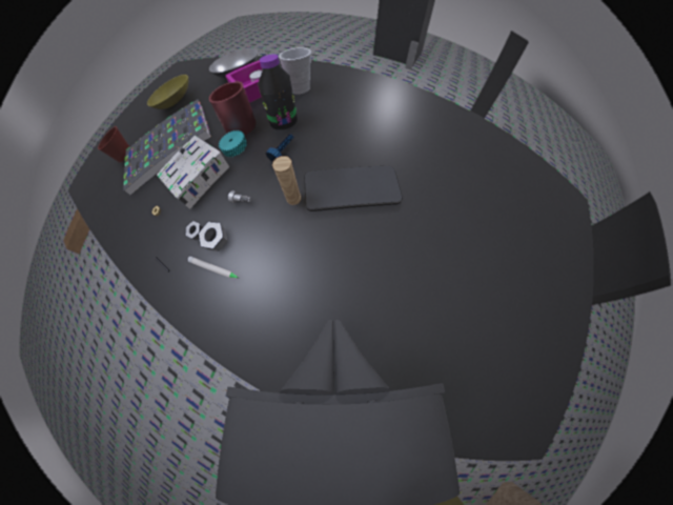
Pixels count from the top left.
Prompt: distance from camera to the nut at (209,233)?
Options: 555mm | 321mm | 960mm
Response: 321mm

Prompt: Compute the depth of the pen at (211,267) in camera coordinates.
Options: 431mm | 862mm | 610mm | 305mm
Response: 305mm

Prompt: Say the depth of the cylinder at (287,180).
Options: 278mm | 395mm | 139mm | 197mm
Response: 278mm

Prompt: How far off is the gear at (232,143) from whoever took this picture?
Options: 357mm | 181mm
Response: 357mm

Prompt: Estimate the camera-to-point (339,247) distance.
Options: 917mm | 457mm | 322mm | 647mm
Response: 322mm

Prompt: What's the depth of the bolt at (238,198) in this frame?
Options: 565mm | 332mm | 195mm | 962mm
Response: 332mm

